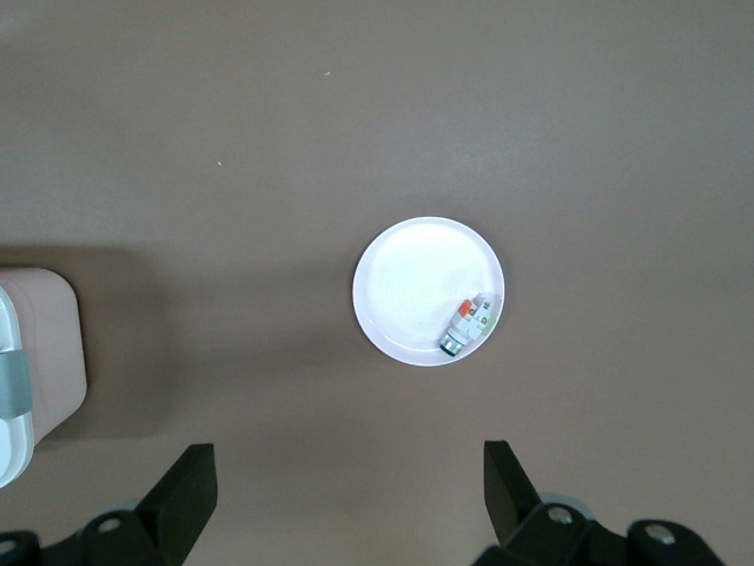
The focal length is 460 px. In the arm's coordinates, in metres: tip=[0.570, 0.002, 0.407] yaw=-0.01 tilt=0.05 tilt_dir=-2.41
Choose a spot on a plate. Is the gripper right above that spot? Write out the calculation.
Plate: pixel (428, 264)
Going straight down, the gripper lands at: (379, 283)
Offset right in the picture ≈ 0.060 m
Offset up in the picture ≈ 0.023 m
Picture right, in the arm's axes = (cos(yaw), sin(yaw)) = (cos(-0.01), sin(-0.01)) = (1.000, -0.010)
Picture up, in the arm's axes = (-sin(yaw), cos(yaw)) = (0.010, 1.000)
Move = offset right × picture right + offset up × picture up = 0.060 × (1.000, -0.010) + 0.023 × (0.010, 1.000) = (0.060, 0.022) m
Target = tip + move = (0.570, 0.002) + (0.060, 0.022) = (0.630, 0.024) m
Length of the move = √(0.060² + 0.022²) = 0.064 m
Lined up (within 0.02 m)? 0.064 ≥ 0.02, so no
